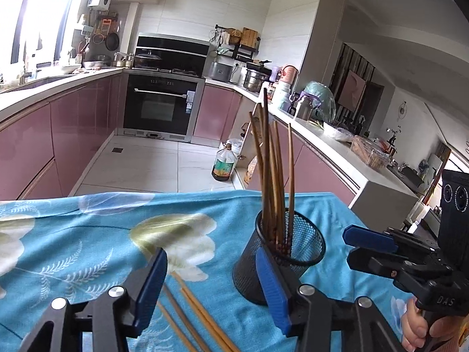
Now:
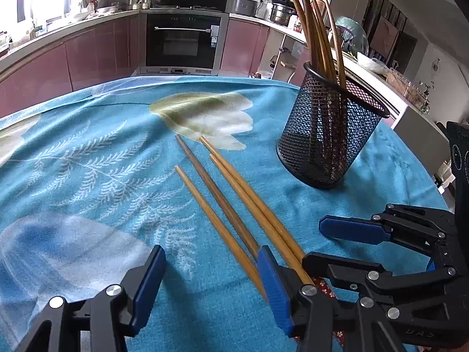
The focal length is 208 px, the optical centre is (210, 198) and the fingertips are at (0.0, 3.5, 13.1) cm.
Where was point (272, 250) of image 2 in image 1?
out of view
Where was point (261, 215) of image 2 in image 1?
[216, 335]
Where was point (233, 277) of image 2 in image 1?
out of view
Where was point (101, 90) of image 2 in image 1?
[86, 205]
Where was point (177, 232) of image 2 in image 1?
[161, 348]
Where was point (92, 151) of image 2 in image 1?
[89, 279]
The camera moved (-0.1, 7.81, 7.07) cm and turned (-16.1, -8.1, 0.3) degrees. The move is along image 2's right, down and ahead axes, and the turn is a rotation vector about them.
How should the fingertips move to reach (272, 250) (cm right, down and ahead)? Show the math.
Match in image 1: out of view, so can't triangulate
Depth ≈ 13.7 cm
Right of the camera ≈ 4.3 cm
Down from the camera ≈ 3.6 cm
From the fingertips = (right, down, depth) - fingertips = (4.3, 3.6, 13.7) - (0.0, 3.5, 13.1) = (4.3, 0.1, 0.6) cm
Is that point where the fingertips would close? maybe
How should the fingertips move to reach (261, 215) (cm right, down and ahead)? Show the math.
Match in image 1: (216, 335)
Lens distortion: too large to triangulate
Depth ≈ 15.0 cm
Right of the camera = (x - centre x) × depth / focal length = (261 - 210) × 15.0 / 208 = 3.7 cm
Down from the camera = (y - centre y) × depth / focal length = (215 - 198) × 15.0 / 208 = 1.2 cm
From the fingertips = (right, down, depth) - fingertips = (3.7, 1.2, 15.0) - (0.0, 3.5, 13.1) = (3.7, -2.3, 1.9) cm
Is that point where the fingertips would close? no
